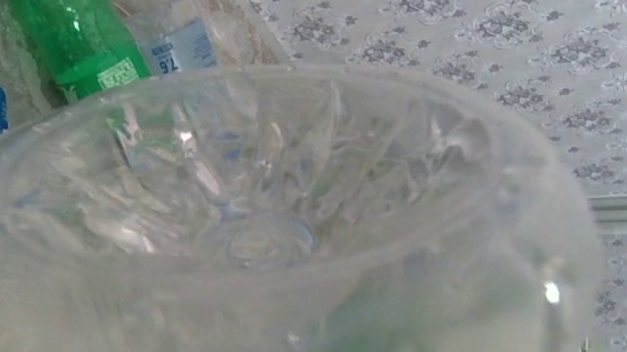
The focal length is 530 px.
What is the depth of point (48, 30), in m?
0.33
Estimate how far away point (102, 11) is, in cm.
33.5
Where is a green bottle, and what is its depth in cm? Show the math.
Pixel: (60, 4)
Opposite edges: (34, 49), (113, 9)
Span in the image = √((113 - 34)² + (49 - 9)²) = 89 px
Real span ≈ 5.8 cm
Depth = focal length · real span / span in the image = 530 · 5.8 / 89 = 34.5 cm
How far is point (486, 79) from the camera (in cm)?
61.3
